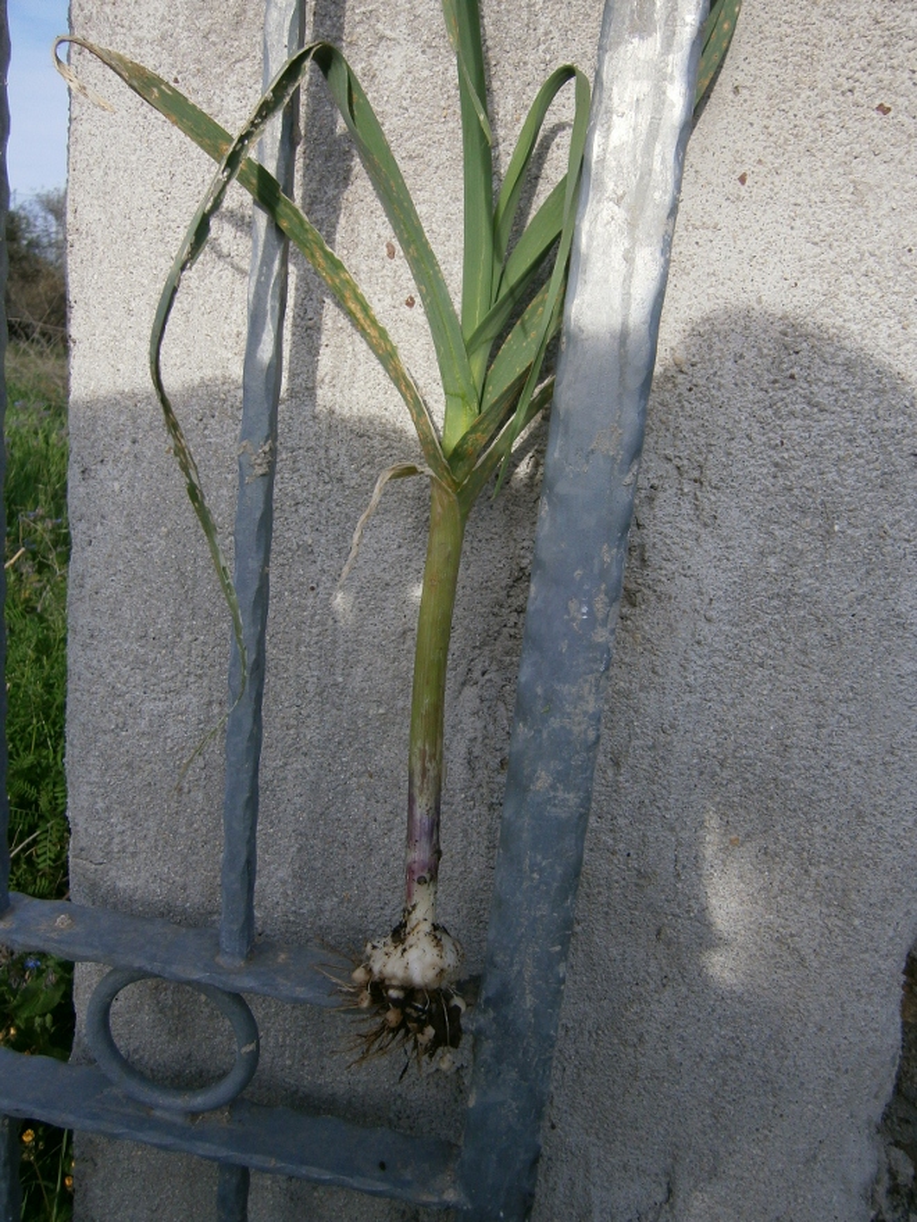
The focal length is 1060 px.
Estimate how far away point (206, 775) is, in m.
0.704
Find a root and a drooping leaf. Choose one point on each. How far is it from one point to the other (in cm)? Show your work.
Root: pixel (409, 996), depth ≈ 56.5 cm
Drooping leaf: pixel (289, 225), depth ≈ 56.2 cm
Difference in the image plane ≈ 41.4 cm
Depth difference = 56.5 − 56.2 = 0.3 cm
Total distance = √(difference in the image plane² + depth difference²) = √(41.4² + 0.3²) = 41.4 cm
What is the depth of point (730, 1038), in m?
0.660
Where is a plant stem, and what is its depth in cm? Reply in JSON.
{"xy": [430, 704], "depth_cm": 59.5}
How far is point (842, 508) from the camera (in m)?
0.608
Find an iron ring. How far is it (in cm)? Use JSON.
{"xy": [146, 1083], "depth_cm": 65.5}
